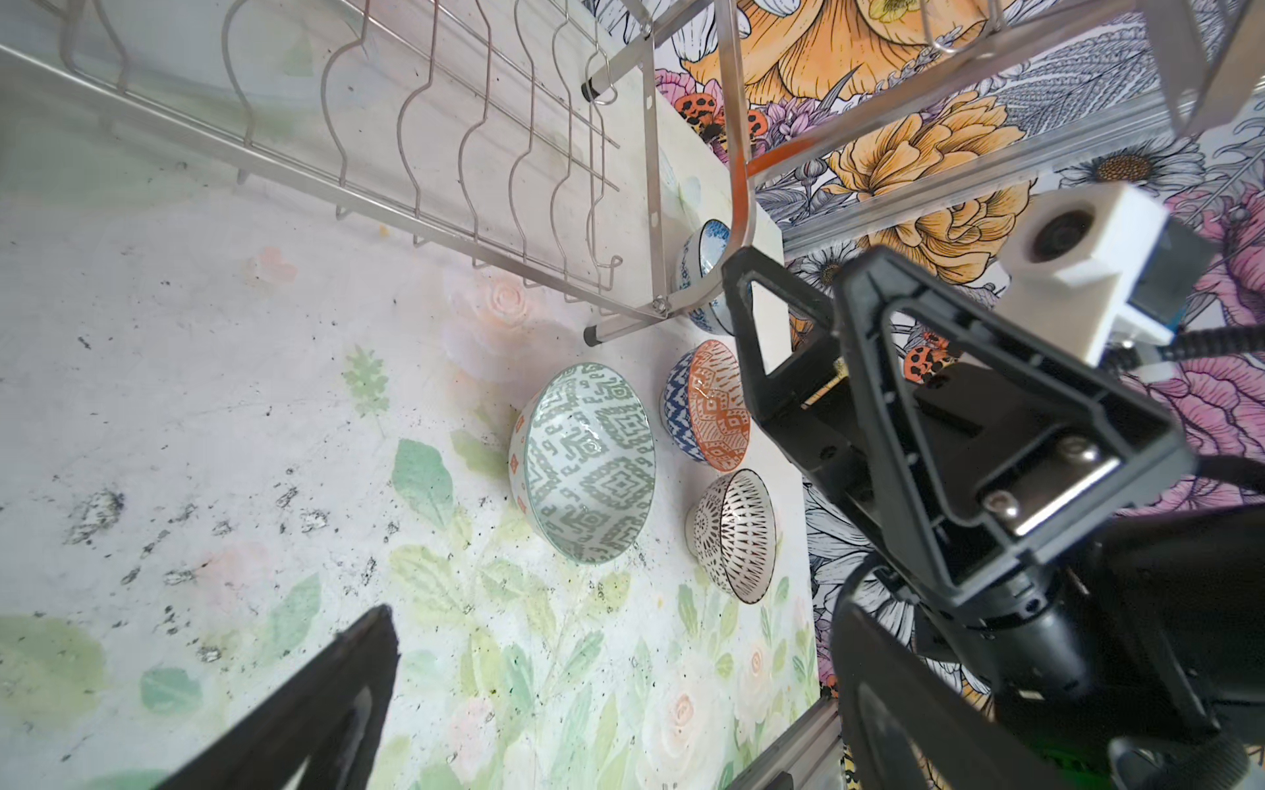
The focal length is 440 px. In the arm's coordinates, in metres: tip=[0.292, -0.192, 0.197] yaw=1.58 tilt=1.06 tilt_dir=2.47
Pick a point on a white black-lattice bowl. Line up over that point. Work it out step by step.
White black-lattice bowl: at (718, 533)
Where the gripper would land: (320, 571)
Error right in the picture ≈ 0.281 m
Error up in the picture ≈ 0.008 m
Picture right, in the arm's axes = (cos(yaw), sin(yaw)) = (cos(1.58), sin(1.58)) = (-0.009, 1.000)
Picture up, in the arm's axes = (-sin(yaw), cos(yaw)) = (-1.000, -0.009)
Move = error right * picture right + error up * picture up = 0.281 * (-0.009, 1.000) + 0.008 * (-1.000, -0.009) = (-0.011, 0.281) m
Target = tip + move = (0.292, -0.192) + (-0.011, 0.281) = (0.281, 0.089) m
Length of the move = sqrt((-0.011)^2 + 0.281^2) = 0.281 m
Lined up to begin with (within 0.02 m)? 0.281 >= 0.02, so no
